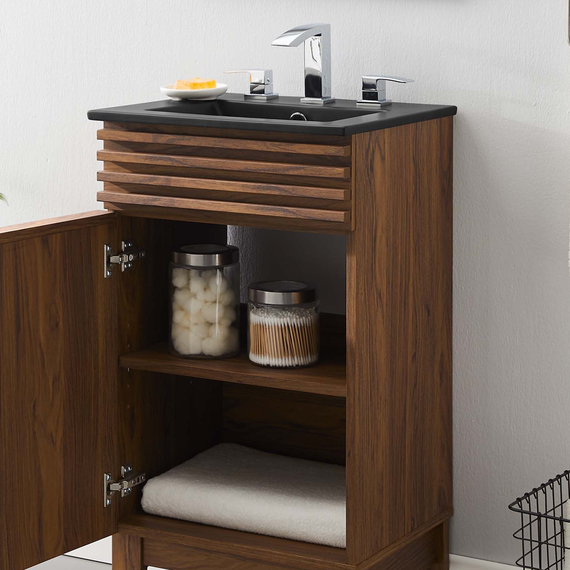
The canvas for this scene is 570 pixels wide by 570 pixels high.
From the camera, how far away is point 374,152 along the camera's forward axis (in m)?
3.29

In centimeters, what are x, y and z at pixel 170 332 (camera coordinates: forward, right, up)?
(374, -20, -9)

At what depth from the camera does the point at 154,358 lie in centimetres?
369

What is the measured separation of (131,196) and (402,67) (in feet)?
1.98

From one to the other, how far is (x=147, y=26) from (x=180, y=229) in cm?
51

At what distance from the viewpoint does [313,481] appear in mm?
3788

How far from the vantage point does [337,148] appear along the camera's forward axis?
3175 millimetres

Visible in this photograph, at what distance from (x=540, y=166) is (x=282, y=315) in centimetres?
53

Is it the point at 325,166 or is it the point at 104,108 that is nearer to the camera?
the point at 325,166

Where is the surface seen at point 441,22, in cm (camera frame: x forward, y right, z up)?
(373, 28, 47)

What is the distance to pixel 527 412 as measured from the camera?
3798mm

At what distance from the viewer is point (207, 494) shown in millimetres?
3718

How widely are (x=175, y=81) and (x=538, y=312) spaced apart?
2.97 feet

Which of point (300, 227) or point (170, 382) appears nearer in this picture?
point (300, 227)

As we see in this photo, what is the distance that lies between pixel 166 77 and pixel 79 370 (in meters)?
0.88

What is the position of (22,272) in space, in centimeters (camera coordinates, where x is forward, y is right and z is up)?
(326, -41, 2)

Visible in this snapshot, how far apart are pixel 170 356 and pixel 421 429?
464 millimetres

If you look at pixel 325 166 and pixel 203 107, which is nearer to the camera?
pixel 325 166

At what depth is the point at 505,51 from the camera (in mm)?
3645

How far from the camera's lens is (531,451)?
3811mm

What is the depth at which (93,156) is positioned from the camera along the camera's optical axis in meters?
4.38
